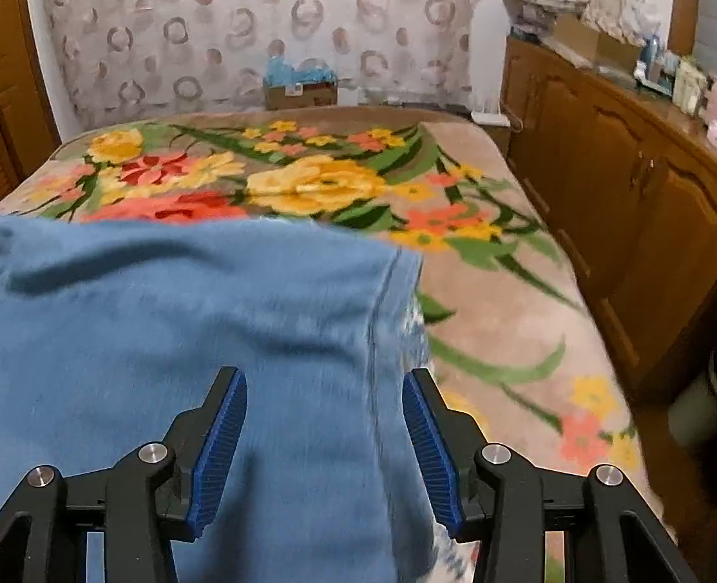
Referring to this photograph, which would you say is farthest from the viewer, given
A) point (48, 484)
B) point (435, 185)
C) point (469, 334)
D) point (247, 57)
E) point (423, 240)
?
point (247, 57)

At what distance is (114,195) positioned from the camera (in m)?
0.848

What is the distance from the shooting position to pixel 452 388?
53.7 cm

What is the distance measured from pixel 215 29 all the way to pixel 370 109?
0.964 metres

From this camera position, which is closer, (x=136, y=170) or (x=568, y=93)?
(x=136, y=170)

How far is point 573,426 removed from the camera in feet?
1.619

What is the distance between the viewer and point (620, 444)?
0.469m

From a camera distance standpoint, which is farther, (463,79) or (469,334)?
(463,79)

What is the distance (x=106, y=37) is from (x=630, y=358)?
2.633 m

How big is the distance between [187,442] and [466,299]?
630 mm

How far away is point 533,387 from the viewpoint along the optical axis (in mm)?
542

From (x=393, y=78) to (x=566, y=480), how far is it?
203.2 cm

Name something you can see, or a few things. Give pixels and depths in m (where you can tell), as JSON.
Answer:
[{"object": "pants", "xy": [134, 340]}, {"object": "wooden cabinet", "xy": [649, 224], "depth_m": 0.945}, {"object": "floral blanket", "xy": [488, 289], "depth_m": 0.686}]

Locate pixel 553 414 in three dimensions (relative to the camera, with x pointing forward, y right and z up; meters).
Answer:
(0.507, 0.285, -0.178)

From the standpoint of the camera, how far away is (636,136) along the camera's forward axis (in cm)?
94.2

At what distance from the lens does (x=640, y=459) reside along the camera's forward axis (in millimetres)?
450

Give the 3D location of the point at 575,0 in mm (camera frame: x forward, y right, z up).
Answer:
(1252, 1045, 1307)

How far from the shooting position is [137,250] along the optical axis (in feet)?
0.778
